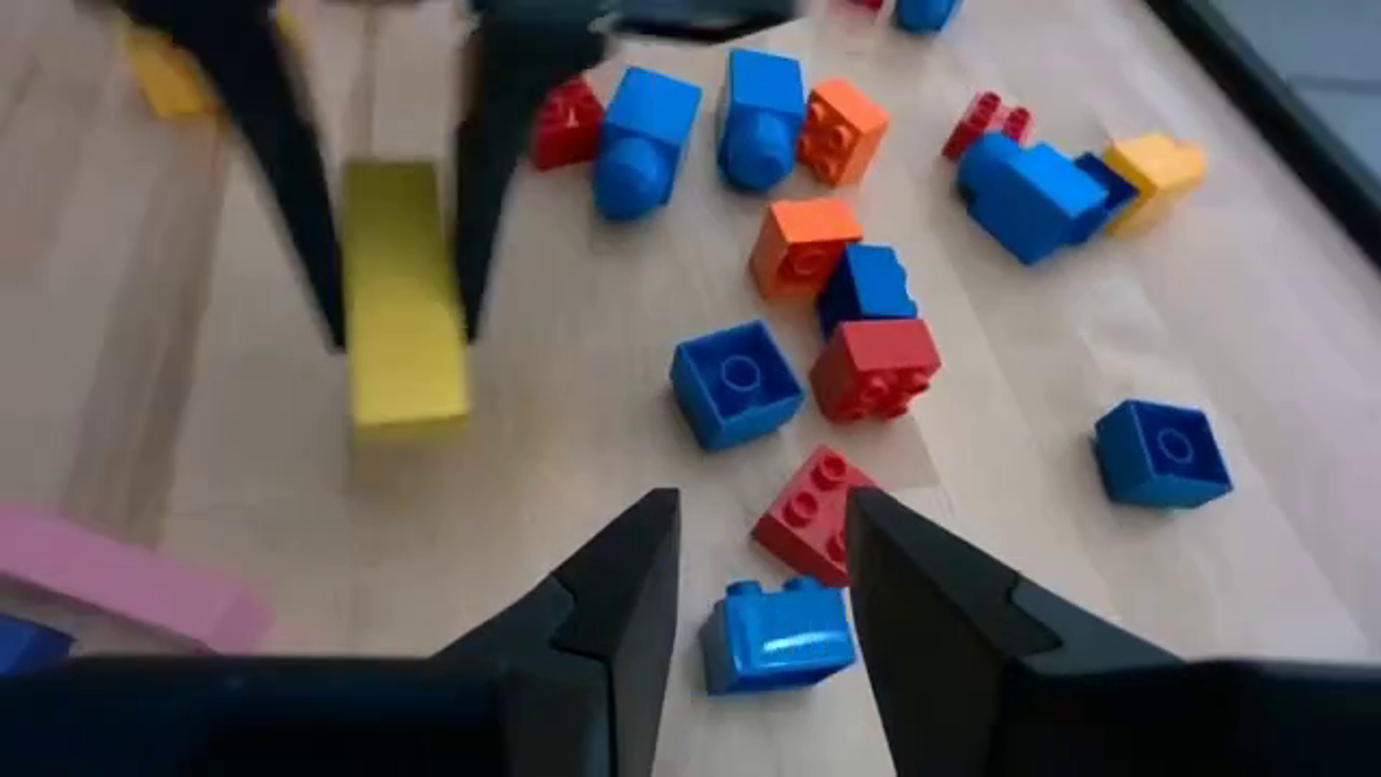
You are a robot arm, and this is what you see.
**Question:** Estimate the yellow bar located at (404,331)'s real width, not how big it looks in the image. Answer in mm.
**Answer:** 24 mm

**Question:** For the log: distance between the blue cube located at (1161,465) and the red block located at (799,529)? Answer in mm.
**Answer:** 140 mm

**Question:** Please compute the straight-line distance between the yellow bar located at (404,331) and the pink bar located at (188,603). Answer in mm.
**Answer:** 80 mm

